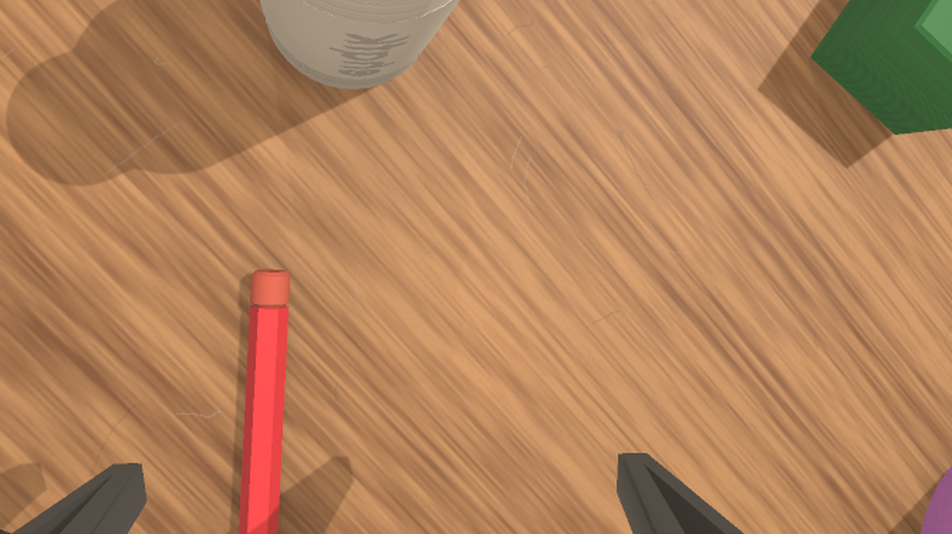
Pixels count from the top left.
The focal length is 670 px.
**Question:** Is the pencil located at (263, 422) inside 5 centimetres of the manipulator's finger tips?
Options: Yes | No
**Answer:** No

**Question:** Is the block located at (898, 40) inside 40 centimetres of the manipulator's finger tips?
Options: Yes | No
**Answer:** Yes

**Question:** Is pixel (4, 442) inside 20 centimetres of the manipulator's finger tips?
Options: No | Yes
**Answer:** Yes

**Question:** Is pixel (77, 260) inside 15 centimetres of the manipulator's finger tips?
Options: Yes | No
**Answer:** Yes

